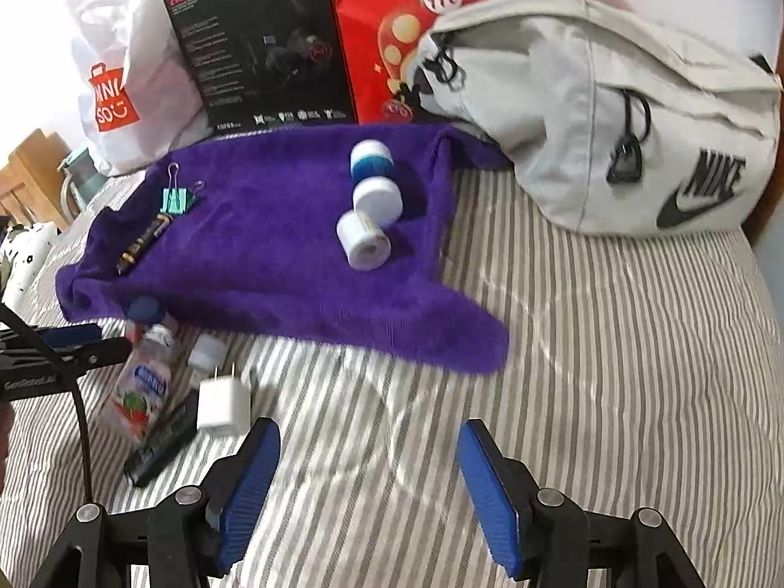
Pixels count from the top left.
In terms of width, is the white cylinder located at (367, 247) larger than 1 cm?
Yes
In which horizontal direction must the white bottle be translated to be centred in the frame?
Right
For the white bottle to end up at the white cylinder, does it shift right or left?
Right
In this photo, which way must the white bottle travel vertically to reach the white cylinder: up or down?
Up
